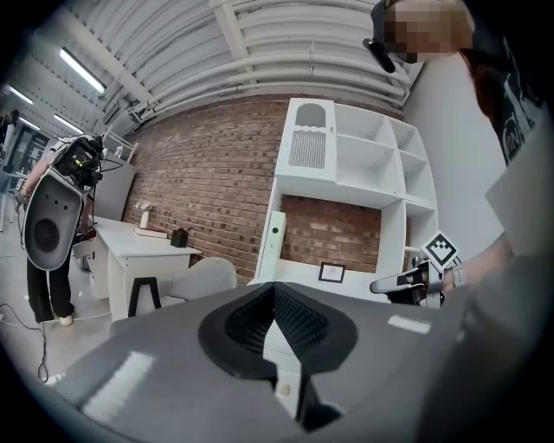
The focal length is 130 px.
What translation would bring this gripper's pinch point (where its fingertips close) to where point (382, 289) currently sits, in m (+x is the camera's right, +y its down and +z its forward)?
(0.210, 0.088, 0.093)

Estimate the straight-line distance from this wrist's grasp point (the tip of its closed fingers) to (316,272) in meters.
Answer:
0.736

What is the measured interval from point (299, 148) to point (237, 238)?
2.414 ft

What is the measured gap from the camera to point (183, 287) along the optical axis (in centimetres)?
57.9

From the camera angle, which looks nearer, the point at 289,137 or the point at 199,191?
the point at 289,137

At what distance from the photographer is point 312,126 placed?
0.666m

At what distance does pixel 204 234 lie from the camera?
0.999m

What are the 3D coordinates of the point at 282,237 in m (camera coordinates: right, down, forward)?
(0.038, 0.089, 0.656)

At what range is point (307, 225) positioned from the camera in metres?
0.894

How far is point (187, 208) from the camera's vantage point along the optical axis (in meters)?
1.075

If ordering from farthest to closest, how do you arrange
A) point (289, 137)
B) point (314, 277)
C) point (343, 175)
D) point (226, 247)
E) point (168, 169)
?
point (168, 169)
point (226, 247)
point (343, 175)
point (314, 277)
point (289, 137)

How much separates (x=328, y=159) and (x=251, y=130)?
0.924m

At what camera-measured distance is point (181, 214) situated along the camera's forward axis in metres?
1.075

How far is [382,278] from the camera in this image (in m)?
0.616

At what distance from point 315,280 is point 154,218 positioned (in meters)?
1.657

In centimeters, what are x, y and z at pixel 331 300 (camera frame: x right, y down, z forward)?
(3.5, 5.0, 7.0)

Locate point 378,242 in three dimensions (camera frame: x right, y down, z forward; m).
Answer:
(0.753, 0.165, 0.797)

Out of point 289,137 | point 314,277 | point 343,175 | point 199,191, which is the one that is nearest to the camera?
point 289,137

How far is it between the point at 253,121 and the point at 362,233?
1431mm

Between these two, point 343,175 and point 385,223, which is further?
point 343,175

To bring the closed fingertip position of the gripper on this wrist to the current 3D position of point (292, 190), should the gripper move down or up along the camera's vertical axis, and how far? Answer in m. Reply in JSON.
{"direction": "up", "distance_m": 0.238}

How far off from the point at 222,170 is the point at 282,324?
122.2cm

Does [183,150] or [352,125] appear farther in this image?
[183,150]

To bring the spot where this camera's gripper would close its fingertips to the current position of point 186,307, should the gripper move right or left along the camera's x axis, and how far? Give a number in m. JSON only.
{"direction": "left", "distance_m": 0.058}

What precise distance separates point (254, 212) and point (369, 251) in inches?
34.74

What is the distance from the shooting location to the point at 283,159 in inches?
25.31

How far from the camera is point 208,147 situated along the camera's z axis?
1.170 meters
